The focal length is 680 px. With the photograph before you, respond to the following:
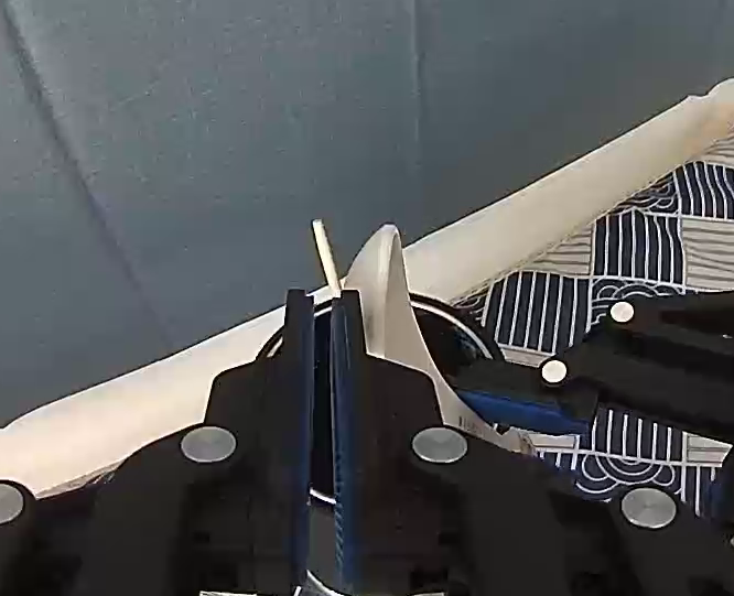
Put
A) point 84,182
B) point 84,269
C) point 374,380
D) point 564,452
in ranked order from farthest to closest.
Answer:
point 564,452, point 84,269, point 84,182, point 374,380

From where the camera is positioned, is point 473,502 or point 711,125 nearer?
point 473,502

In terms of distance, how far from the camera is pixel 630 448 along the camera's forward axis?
1.338ft

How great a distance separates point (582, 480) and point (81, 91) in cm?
35.7

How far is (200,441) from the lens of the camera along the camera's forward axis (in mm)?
83

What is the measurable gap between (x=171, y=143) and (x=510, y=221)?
0.293m

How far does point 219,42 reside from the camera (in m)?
0.308

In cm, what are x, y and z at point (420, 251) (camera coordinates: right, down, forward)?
(4.1, -3.5, 51.9)

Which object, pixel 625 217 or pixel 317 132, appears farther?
pixel 625 217

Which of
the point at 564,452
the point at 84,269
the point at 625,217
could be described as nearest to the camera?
the point at 84,269

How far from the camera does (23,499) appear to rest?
71 mm

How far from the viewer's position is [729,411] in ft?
0.531

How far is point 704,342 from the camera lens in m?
0.173

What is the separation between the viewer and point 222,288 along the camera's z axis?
17.28 inches

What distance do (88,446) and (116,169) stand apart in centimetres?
20.3

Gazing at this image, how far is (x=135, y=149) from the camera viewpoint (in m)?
0.327

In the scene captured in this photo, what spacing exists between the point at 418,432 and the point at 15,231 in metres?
0.306

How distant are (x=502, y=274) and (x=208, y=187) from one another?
0.237 meters

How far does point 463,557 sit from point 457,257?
450mm

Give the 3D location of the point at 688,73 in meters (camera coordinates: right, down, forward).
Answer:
(0.311, -0.197, 0.569)

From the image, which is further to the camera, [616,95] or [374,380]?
[616,95]

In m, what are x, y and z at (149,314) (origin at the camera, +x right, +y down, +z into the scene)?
(-0.139, 0.014, 0.423)

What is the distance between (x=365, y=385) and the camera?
9.6 centimetres
